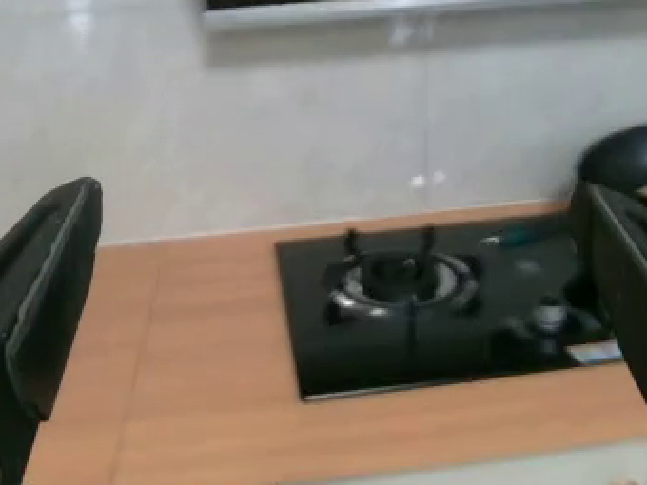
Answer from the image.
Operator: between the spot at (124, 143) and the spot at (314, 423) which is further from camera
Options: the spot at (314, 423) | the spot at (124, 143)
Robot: the spot at (124, 143)
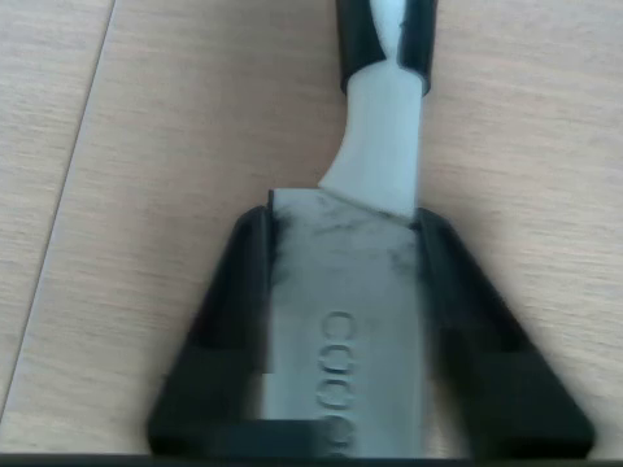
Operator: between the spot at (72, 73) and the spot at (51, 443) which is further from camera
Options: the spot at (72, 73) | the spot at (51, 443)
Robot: the spot at (72, 73)
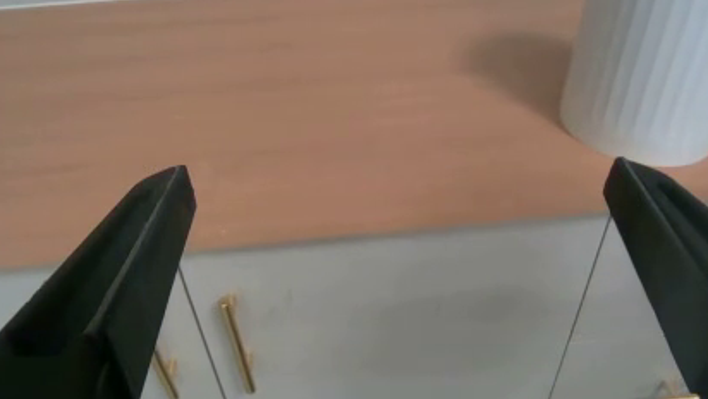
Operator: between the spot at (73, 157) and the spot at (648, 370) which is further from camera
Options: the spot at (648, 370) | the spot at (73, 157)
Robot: the spot at (648, 370)
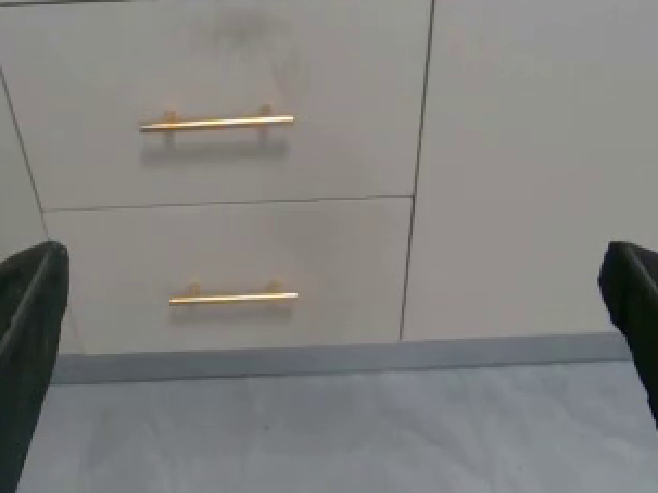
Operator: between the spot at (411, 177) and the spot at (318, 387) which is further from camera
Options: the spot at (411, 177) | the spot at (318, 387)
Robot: the spot at (318, 387)
